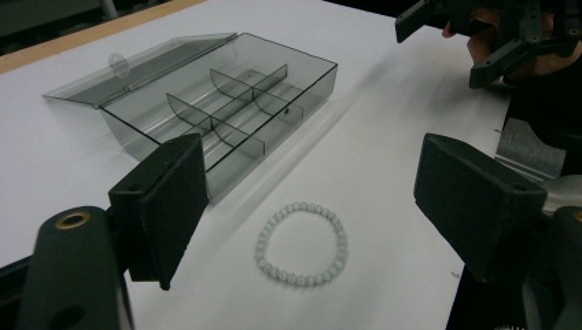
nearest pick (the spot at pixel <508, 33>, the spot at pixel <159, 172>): the spot at pixel <159, 172>
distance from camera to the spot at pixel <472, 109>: 33.0 cm
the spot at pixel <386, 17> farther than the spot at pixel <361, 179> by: 25.5 cm
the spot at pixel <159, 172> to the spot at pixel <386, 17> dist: 53.8 cm
